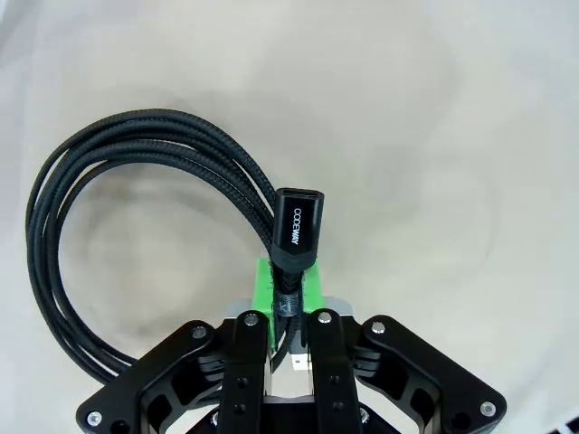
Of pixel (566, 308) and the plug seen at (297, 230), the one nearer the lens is the plug seen at (297, 230).
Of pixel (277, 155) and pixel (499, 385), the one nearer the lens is pixel (277, 155).
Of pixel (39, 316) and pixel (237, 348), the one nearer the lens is pixel (237, 348).
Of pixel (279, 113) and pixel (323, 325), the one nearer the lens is pixel (323, 325).
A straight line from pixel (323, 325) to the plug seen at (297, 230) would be 39 millimetres long.
